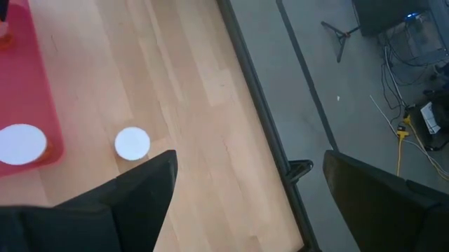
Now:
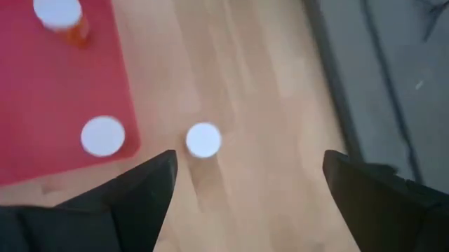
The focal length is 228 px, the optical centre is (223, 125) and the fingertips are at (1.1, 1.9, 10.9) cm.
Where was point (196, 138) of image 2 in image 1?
[125, 142]
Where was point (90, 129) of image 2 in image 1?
[4, 137]
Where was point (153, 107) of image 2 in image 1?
[79, 114]
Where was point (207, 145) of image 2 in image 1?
[137, 148]
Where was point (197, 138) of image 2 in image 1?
[126, 142]
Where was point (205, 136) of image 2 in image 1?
[135, 139]
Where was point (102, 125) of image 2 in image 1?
[17, 131]
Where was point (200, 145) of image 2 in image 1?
[130, 148]
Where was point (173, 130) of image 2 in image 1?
[101, 136]
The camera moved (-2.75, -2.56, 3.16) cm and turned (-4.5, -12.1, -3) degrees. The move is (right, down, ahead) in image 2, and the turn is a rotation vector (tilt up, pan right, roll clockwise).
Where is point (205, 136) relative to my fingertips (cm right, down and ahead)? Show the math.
Same point in image 1: (135, 139)
Lens distortion: small
With the camera's turn undone = (135, 139) rotated by (4.5, 12.1, 3) degrees = (187, 118)
Shift in x = 187 − 205 = -18 px
Pixels from centre = 187 − 223 = -36 px
Depth = (focal length × move right − pixels from centre × move ahead) ÷ shift = (228 × (-2.75) − (-36) × 3.16) ÷ (-18) = (-627 − (-113.76)) ÷ (-18) = -513.24 ÷ (-18) = 28.5 cm
Right of the camera = (x − centre x) × depth ÷ focal length = (205 − 223) × 28.5 ÷ 228 = -2.2 cm
Down from the camera = (y − centre y) × depth ÷ focal length = (136 − 125) × 28.5 ÷ 228 = 1.4 cm
Offset = (right, down, depth) − fingertips = (-2.2, 1.4, 28.5) − (1.1, 1.9, 10.9) = (-3.3, -0.5, 17.6) cm
Would closing now pinch that exact spot? no
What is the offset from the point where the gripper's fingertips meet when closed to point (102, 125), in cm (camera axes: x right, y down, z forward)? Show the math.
Same point in image 1: (17, 131)
Lens distortion: small
With the camera's turn undone = (17, 131) rotated by (4.5, 12.1, 3) degrees = (91, 105)
Shift in y = 105 − 125 = -20 px
Pixels from centre = 105 − 125 = -20 px
Depth = (focal length × move down − pixels from centre × move ahead) ÷ shift = (228 × (-2.56) − (-20) × 3.16) ÷ (-20) = (-583.68 − (-63.2)) ÷ (-20) = -520.48 ÷ (-20) = 26.0 cm
Right of the camera ≈ -14.0 cm
Down from the camera ≈ 0.0 cm
Offset = (right, down, depth) − fingertips = (-14.0, 0.0, 26.0) − (1.1, 1.9, 10.9) = (-15.1, -1.9, 15.1) cm
Would closing now pinch that exact spot? no
